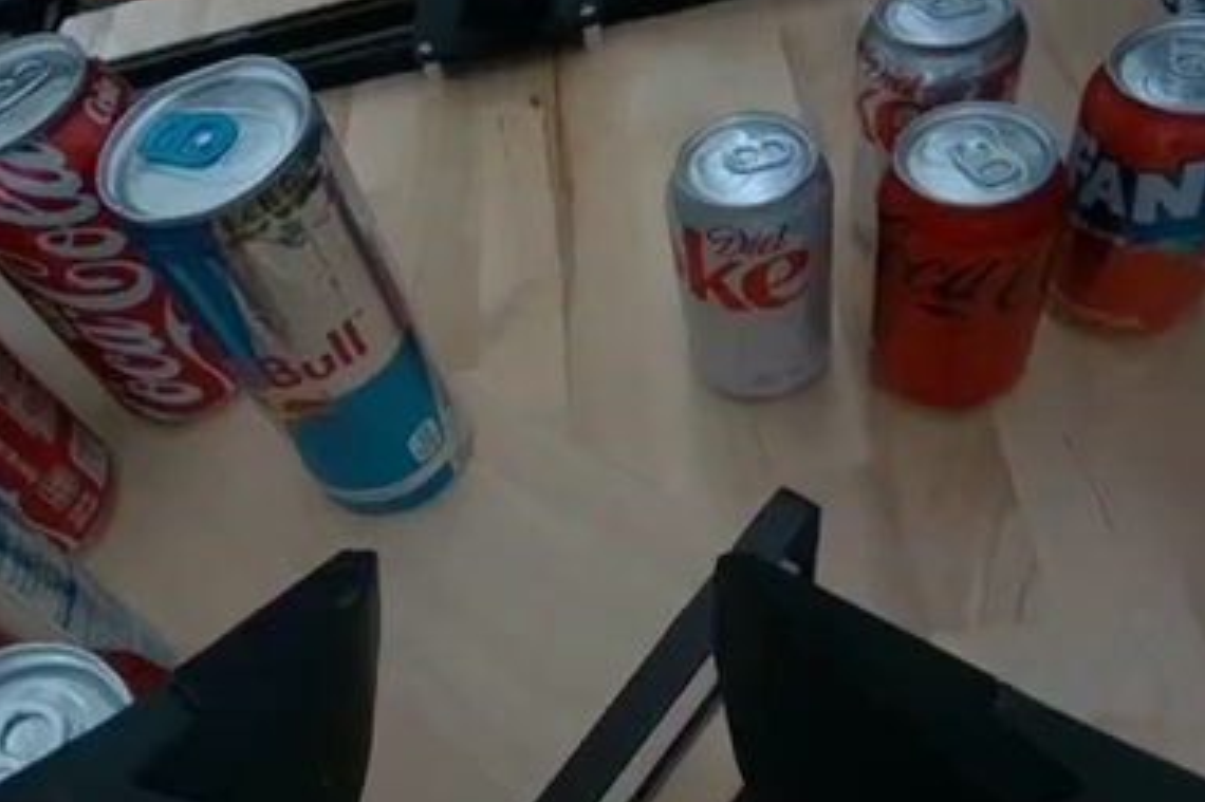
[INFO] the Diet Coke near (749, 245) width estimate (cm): 6.0
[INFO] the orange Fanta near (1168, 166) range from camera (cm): 36.7
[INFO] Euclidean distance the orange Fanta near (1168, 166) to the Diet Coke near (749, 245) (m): 0.149
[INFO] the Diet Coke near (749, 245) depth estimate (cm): 39.3
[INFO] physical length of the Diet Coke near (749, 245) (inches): 5.1
